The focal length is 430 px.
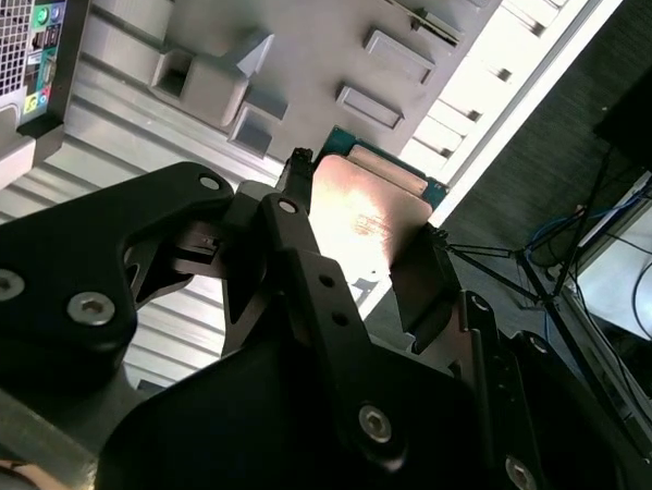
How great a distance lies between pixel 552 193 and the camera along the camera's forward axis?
132.3cm

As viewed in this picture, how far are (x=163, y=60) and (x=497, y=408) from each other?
0.33m

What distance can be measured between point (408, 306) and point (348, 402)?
0.258 feet

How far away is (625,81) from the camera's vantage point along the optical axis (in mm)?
1124

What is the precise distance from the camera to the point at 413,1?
0.32m

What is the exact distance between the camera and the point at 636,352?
1.62 m

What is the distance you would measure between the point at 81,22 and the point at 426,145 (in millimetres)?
296

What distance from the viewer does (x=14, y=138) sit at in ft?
1.08

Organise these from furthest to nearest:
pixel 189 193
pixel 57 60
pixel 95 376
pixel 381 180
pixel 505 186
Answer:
1. pixel 505 186
2. pixel 57 60
3. pixel 381 180
4. pixel 189 193
5. pixel 95 376

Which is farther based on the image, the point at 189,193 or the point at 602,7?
the point at 602,7

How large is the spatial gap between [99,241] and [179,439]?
3.7cm

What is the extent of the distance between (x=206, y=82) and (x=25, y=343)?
0.20 meters

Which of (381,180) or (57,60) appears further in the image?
(57,60)

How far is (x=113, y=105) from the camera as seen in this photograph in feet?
1.24

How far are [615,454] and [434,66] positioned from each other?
1.020ft

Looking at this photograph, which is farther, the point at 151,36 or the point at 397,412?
the point at 151,36

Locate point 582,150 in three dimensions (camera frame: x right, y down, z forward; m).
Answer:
(0.749, -0.275, 1.239)

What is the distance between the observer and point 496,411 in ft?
0.25

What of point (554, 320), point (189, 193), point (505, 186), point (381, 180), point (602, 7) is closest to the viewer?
point (189, 193)

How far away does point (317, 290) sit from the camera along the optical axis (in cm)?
8.1

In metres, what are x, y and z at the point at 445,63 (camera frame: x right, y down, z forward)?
(0.096, -0.145, 0.342)

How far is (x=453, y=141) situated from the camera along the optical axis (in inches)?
15.23

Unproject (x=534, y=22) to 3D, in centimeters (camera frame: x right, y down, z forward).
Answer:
(16.4, -17.5, 33.2)
